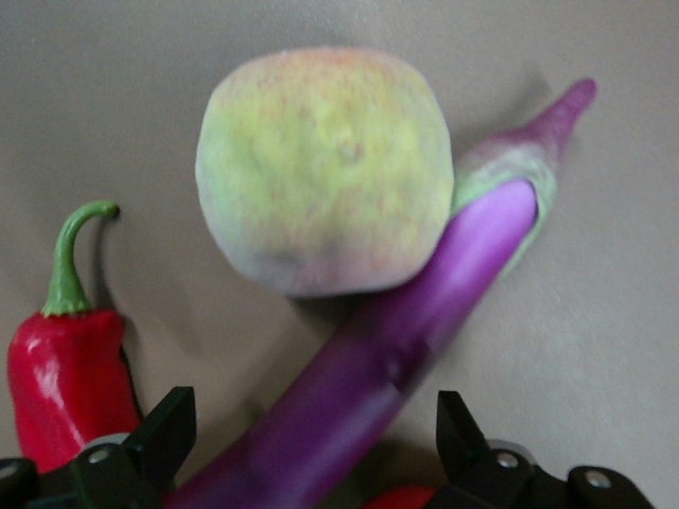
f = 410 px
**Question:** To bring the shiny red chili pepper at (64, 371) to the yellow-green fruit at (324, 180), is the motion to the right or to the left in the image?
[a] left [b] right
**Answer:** [b] right

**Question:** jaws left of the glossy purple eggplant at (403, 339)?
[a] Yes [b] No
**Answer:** [a] Yes

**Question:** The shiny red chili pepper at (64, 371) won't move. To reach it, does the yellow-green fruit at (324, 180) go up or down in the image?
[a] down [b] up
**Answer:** [a] down

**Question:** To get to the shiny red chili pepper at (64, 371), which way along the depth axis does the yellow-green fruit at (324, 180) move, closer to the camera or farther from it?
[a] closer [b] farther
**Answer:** [b] farther

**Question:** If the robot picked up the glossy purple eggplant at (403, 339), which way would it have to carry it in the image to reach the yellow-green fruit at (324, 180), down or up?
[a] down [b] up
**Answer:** [b] up

